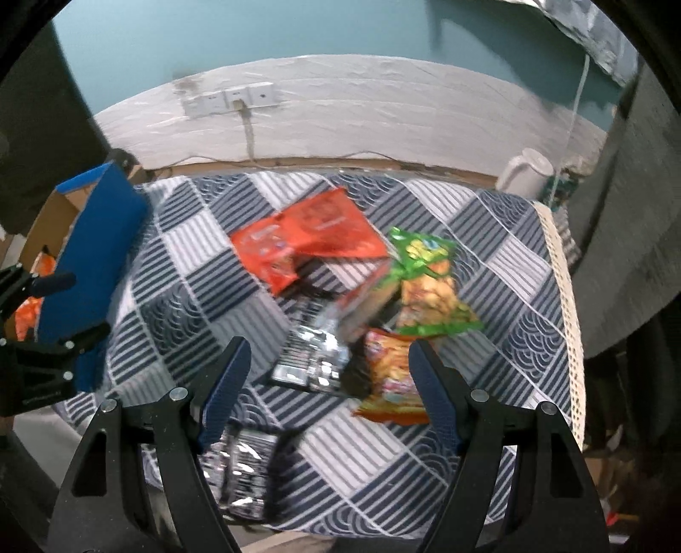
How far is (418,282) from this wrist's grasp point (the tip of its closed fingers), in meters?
0.129

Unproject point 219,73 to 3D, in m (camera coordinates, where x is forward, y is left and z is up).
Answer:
(0.568, 0.332, 0.610)

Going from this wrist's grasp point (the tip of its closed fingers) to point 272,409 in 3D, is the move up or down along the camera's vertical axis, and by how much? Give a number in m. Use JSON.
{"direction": "down", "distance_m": 0.093}

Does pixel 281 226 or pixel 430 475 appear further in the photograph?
pixel 281 226

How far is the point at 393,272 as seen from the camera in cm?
26.2

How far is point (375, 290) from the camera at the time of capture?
24.1cm

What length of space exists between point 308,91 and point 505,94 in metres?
0.593

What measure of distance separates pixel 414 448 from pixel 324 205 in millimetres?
281

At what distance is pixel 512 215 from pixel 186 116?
38.91 inches

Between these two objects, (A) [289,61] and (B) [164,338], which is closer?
(B) [164,338]

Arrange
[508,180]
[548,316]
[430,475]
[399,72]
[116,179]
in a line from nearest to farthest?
[430,475]
[548,316]
[116,179]
[399,72]
[508,180]

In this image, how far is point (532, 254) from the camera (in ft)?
0.905

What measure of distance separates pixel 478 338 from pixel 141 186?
22.27 inches

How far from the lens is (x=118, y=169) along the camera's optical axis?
0.266 metres

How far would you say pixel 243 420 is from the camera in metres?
0.219

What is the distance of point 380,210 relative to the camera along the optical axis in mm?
314

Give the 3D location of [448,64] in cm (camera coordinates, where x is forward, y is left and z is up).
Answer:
(47.9, -32.1, 56.7)

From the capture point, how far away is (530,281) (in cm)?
26.0

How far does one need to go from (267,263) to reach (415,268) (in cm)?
14.7

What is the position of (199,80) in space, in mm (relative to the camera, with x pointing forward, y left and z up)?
(581, 406, 613)

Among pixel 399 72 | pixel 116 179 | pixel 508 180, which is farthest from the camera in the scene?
pixel 508 180

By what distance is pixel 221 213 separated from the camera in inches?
12.66

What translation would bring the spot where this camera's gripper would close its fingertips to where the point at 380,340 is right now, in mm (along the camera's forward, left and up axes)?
(99, -45, -22)

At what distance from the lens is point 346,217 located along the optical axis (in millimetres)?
296

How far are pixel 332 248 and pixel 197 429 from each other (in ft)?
0.745

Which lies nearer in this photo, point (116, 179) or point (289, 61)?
point (116, 179)

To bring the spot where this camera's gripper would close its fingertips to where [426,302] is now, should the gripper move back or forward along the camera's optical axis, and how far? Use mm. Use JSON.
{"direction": "forward", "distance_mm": 82}
